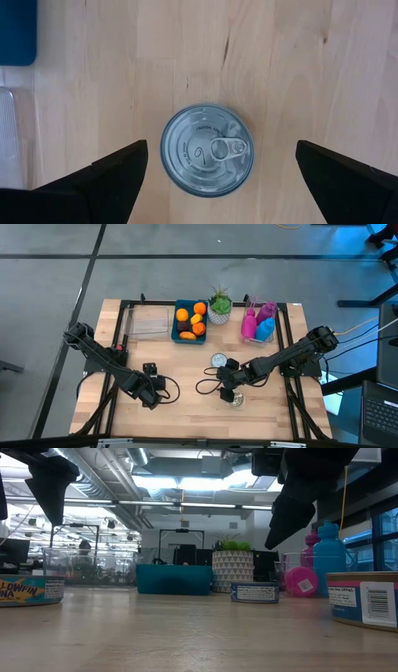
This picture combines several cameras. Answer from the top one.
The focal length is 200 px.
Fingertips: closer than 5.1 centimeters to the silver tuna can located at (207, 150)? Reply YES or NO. NO
